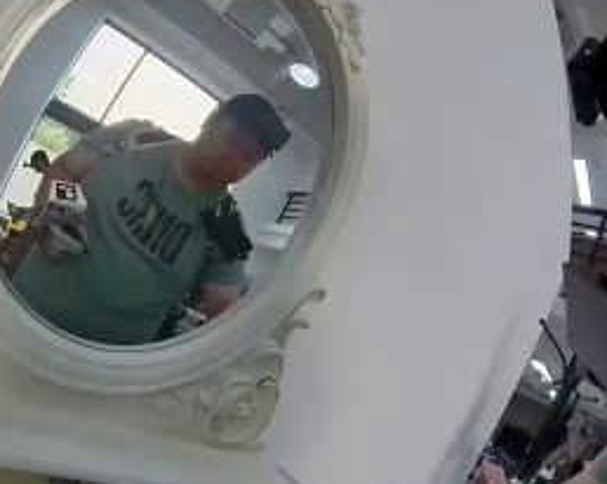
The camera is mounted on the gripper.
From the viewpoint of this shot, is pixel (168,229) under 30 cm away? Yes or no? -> No
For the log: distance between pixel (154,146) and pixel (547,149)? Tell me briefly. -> Straight-line distance, pixel (154,146) to pixel (547,149): 123.6 cm.
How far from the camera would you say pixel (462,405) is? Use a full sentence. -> From the lens, pixel (462,405) is about 102.9 cm away.
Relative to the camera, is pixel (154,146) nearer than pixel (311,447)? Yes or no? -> Yes
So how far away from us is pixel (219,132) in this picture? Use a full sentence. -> The z-distance from the camera to pixel (219,132) is 50.5 cm.
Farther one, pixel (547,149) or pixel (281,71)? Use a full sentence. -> From the camera's viewpoint, the farther of pixel (547,149) and pixel (281,71) is pixel (547,149).
